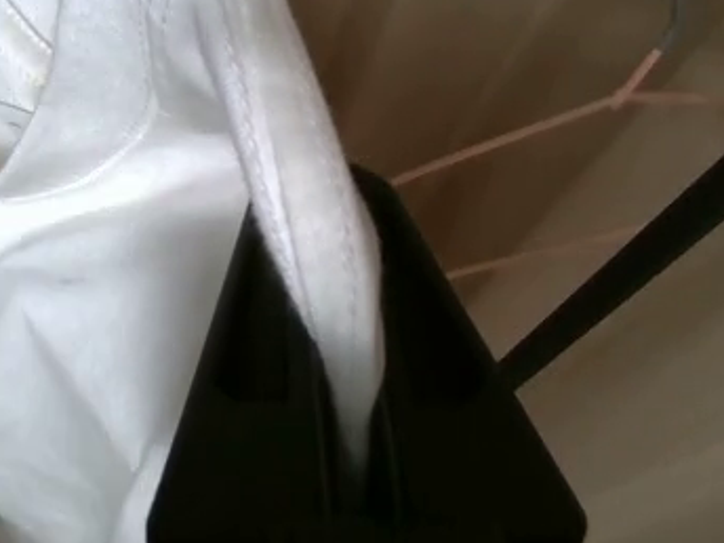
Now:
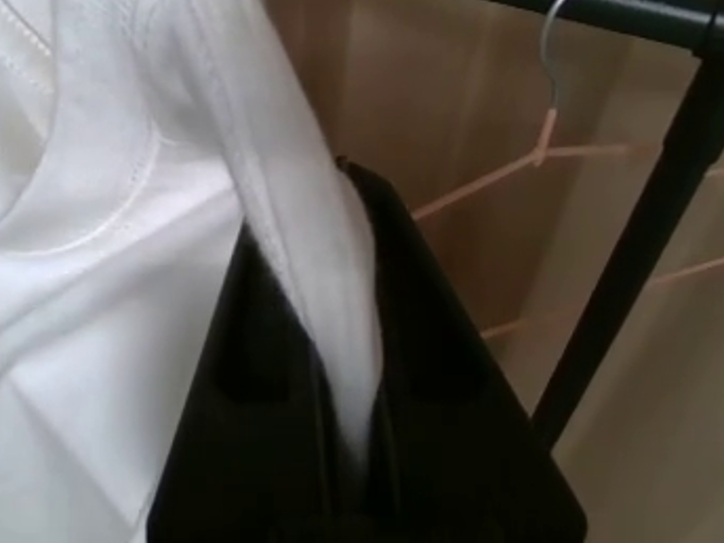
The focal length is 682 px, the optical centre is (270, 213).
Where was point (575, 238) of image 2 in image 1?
[598, 187]
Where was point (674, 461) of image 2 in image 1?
[610, 419]
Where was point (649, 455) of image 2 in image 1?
[589, 407]
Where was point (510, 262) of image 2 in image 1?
[523, 193]
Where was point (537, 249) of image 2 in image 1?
[556, 188]
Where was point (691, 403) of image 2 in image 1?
[648, 372]
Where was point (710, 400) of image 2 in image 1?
[667, 374]
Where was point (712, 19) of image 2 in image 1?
out of view
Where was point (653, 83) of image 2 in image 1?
out of view
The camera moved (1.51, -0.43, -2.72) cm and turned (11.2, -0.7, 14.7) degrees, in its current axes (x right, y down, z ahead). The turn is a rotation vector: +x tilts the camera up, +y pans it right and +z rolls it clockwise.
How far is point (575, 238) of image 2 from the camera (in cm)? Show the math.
Same point in image 1: (598, 187)
Lens distortion: small
Corrected for the turn = (598, 187) rotated by (-11.2, 0.7, -14.7) degrees = (608, 235)
Disparity in x = 608 − 575 = 33 px
Pixels from centre = 608 − 270 = 338 px
Depth = (focal length × move right − pixels from centre × move ahead) / disparity = (682 × 1.51 − 338 × (-2.72)) / 33 = (1029.82 − (-919.36)) / 33 = 1949.18 / 33 = 59.1 cm
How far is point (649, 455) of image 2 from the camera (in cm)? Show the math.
Same point in image 1: (589, 407)
Lens distortion: small
Corrected for the turn = (589, 407) rotated by (-11.2, 0.7, -14.7) degrees = (680, 463)
Disparity in x = 680 − 649 = 31 px
Pixels from centre = 680 − 270 = 410 px
Depth = (focal length × move right − pixels from centre × move ahead) / disparity = (682 × 1.51 − 410 × (-2.72)) / 31 = (1029.82 − (-1115.2)) / 31 = 2145.02 / 31 = 69.2 cm
